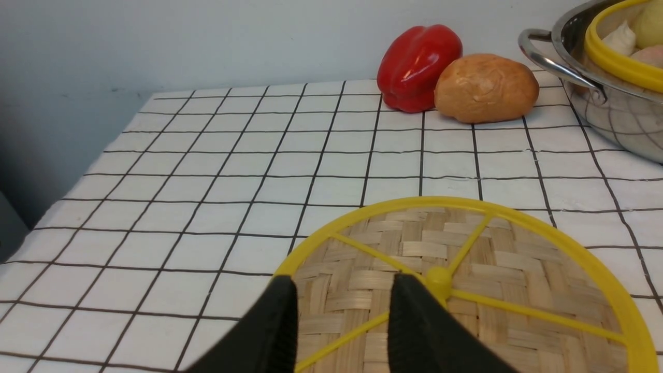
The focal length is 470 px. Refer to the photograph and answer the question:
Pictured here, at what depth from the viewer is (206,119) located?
0.550 meters

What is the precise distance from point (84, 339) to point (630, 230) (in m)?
0.381

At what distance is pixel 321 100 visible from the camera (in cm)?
55.1

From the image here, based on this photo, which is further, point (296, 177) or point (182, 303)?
point (296, 177)

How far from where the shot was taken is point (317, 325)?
0.855 ft

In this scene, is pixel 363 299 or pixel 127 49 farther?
pixel 127 49

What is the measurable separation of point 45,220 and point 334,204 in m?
0.270

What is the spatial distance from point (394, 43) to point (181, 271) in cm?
31.9

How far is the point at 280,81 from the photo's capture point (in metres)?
0.601

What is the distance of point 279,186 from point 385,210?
12.7 cm

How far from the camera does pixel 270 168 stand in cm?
45.2

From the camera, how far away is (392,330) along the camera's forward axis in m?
0.110

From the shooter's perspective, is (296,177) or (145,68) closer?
(296,177)

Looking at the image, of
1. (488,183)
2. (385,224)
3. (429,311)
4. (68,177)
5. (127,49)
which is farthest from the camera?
(68,177)

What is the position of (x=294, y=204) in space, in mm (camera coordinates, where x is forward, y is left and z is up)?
(403, 34, -11)

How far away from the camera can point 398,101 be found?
490mm

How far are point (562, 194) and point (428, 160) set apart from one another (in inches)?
4.50

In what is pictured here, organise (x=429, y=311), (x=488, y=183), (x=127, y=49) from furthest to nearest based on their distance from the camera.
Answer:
(x=127, y=49) > (x=488, y=183) > (x=429, y=311)

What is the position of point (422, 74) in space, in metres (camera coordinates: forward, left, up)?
(0.466, -0.088, 0.117)

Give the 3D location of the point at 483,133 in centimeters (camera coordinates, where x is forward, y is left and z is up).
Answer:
(44.9, -14.3, 5.6)

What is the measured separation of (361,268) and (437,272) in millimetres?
49

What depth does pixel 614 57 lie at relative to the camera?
0.373 m

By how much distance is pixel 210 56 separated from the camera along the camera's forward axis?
23.28 inches
